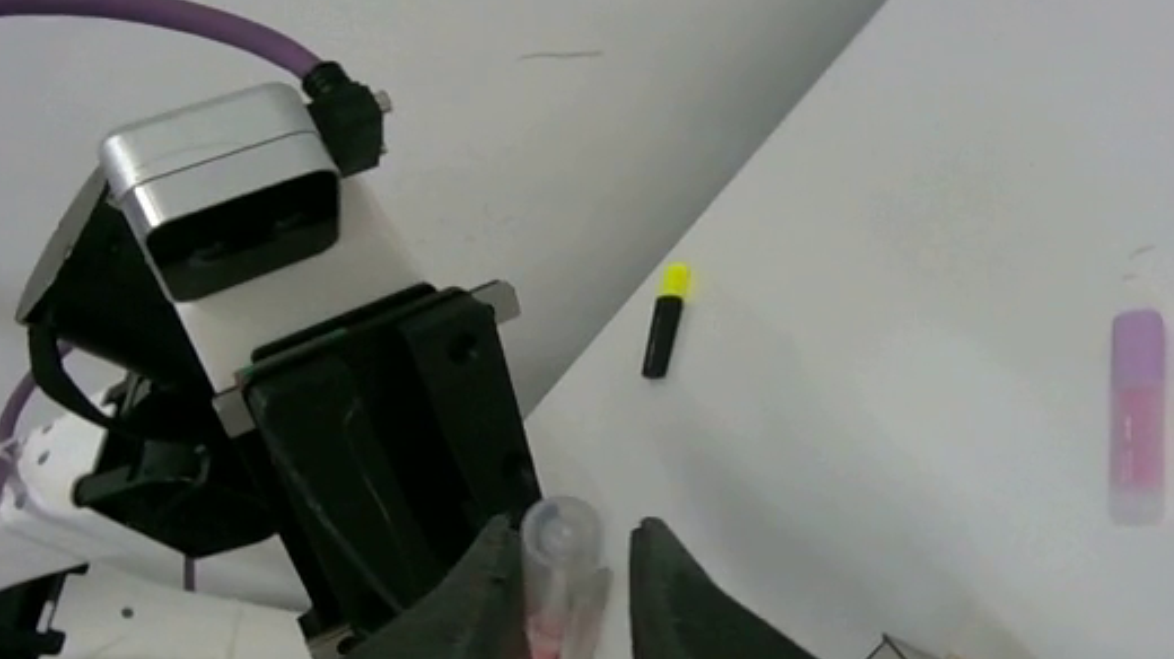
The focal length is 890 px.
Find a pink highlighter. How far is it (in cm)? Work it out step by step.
Pixel: (1136, 337)
Endpoints: (1136, 310), (1136, 524)
Apparent size = 524 - 310 = 214 px
Physical size ≈ 11.7 cm
Depth = focal length * physical size / apparent size = 890 * 11.7 / 214 = 48.7 cm
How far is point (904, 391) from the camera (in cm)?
58.3
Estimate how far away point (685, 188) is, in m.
0.888
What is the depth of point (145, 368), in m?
0.266
